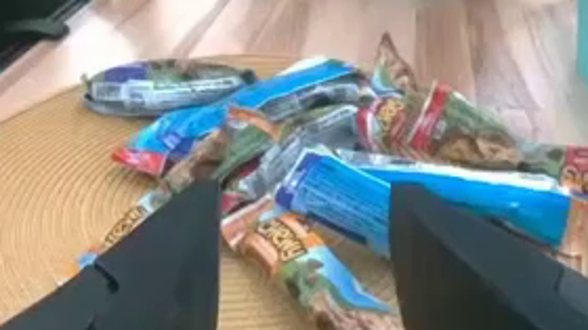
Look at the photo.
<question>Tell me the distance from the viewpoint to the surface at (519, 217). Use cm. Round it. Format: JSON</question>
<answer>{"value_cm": 30}</answer>
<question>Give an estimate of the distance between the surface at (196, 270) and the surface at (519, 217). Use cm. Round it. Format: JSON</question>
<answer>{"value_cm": 25}</answer>
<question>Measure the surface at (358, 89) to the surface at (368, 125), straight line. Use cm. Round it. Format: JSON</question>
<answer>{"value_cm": 4}</answer>
